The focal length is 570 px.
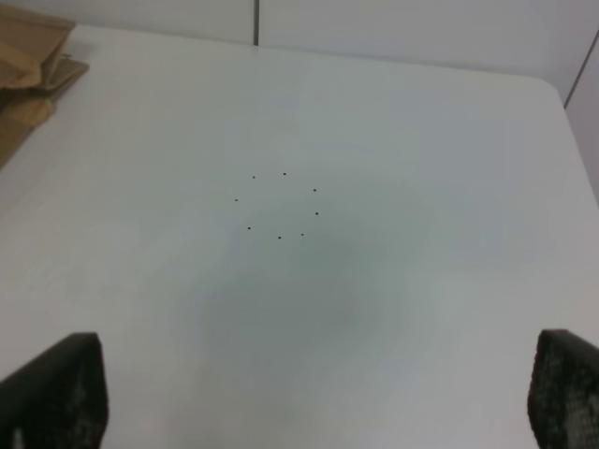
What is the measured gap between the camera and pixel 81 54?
2.197 feet

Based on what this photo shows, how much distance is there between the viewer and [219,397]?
0.400 meters

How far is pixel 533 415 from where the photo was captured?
0.118m

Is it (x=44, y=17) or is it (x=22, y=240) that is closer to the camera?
(x=22, y=240)

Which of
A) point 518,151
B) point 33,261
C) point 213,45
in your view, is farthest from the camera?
point 213,45

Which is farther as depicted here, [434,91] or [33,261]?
[434,91]

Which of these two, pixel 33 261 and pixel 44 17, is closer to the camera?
pixel 33 261

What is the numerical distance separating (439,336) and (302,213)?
16.3cm

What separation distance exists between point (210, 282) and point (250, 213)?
0.271 ft

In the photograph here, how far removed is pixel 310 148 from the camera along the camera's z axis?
1.909 ft

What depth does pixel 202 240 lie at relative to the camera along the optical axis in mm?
493

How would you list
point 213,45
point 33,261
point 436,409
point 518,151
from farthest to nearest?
point 213,45 → point 518,151 → point 33,261 → point 436,409

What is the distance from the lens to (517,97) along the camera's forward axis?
659 millimetres

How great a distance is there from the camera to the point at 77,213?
0.506 metres

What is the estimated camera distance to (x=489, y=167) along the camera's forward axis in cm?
57.6

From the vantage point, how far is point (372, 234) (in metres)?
0.509

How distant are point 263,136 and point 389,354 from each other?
271 millimetres

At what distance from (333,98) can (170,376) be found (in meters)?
0.365

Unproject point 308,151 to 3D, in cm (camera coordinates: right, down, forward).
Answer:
(0.7, -7.6, 57.9)

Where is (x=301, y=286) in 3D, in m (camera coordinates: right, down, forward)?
(0.000, 0.050, 0.467)

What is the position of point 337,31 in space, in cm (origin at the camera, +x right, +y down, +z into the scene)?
(4.2, -23.0, 67.9)

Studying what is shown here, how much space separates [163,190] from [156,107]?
0.127 m

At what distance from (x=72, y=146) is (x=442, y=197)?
0.362 metres
